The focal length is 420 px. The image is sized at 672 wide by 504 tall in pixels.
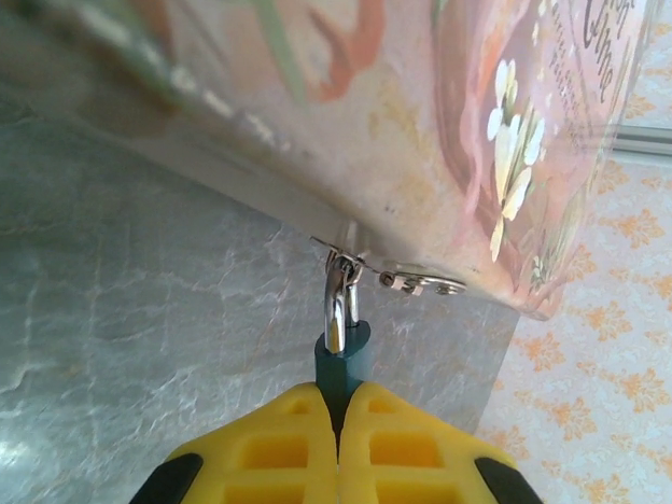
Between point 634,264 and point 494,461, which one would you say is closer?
point 494,461

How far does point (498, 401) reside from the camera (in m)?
0.627

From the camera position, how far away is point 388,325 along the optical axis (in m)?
0.254

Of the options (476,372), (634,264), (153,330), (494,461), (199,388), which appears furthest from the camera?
(634,264)

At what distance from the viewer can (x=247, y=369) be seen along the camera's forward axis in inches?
6.51

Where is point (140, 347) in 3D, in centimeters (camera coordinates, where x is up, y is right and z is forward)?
(-2.8, -5.8, 12.5)

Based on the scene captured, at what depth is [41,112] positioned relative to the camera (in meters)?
0.088

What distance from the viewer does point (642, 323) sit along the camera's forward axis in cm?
57.1

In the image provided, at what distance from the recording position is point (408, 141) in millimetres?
66

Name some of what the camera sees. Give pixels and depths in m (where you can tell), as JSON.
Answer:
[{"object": "pink box", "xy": [445, 123]}, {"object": "padlock", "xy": [343, 359], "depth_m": 0.087}]

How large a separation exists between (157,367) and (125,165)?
0.064 meters

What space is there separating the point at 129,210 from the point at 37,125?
2.9 cm

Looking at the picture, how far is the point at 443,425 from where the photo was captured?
0.074m

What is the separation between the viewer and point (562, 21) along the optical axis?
8.5cm

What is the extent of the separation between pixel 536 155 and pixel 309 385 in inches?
2.85

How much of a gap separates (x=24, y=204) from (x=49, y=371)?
1.71 inches

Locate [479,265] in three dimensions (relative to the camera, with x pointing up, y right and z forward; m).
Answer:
(-0.003, 0.031, 0.092)

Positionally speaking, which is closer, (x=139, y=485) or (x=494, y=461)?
(x=494, y=461)
